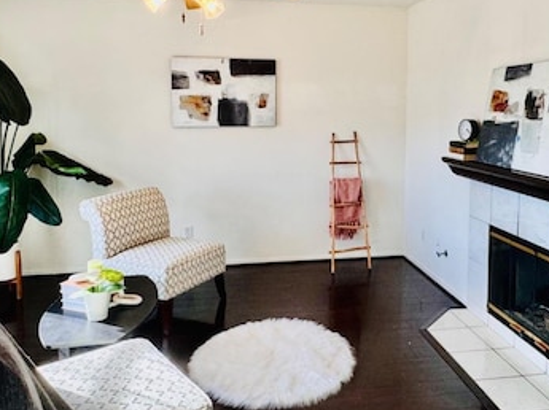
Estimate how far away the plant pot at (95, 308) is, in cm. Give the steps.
Edge pixels: (97, 291), (97, 322)
True size ≈ 15.7 cm
Apparent size = 322 − 291 = 31 px
Focal length ≈ 490 px
Depth = focal length × true size ÷ apparent size = 490 × 15.7 ÷ 31 = 248.2 cm
